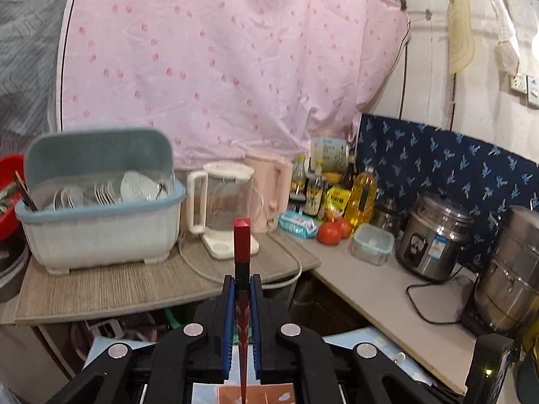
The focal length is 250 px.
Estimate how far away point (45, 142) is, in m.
0.429
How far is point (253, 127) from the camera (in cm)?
84.2
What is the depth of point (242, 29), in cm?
63.5
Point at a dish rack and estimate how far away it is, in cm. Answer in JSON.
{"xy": [124, 231], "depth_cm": 48.1}
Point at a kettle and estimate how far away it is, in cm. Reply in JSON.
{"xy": [273, 171], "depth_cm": 71.4}
